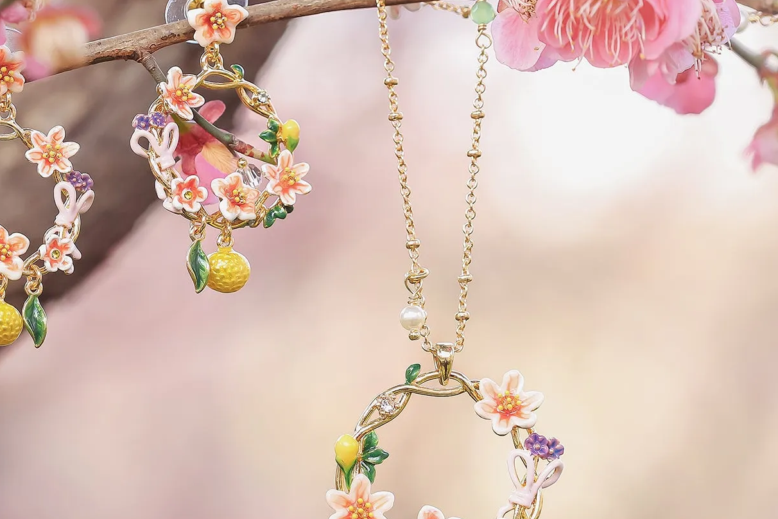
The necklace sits 8 in from the camera.
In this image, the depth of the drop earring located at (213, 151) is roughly 8 in.
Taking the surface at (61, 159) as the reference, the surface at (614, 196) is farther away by 3 in.
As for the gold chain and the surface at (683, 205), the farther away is the surface at (683, 205).
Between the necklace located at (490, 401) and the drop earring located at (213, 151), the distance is 2 in.
